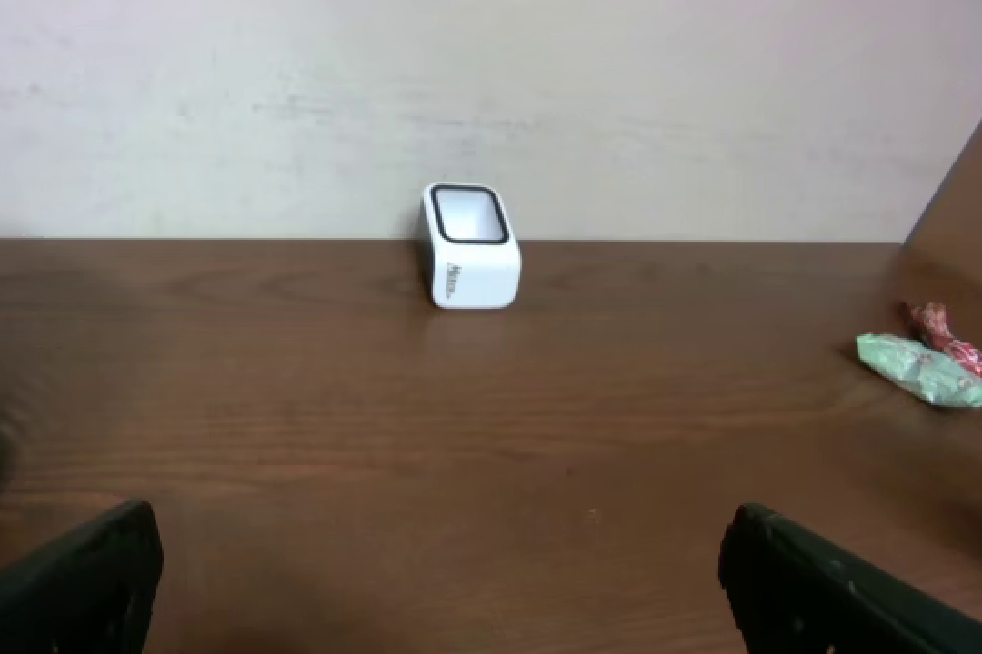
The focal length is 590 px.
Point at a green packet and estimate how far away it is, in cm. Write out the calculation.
Pixel: (919, 369)
Edges: (913, 392), (933, 352)
Apparent size = √((933 − 913)² + (392 − 352)²) = 45 px
Real size ≈ 4.4 cm
Distance from the camera = focal length × real size ÷ apparent size = 590 × 4.4 ÷ 45 = 57.7 cm
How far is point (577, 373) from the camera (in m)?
0.537
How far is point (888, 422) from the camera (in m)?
0.543
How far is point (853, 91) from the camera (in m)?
0.741
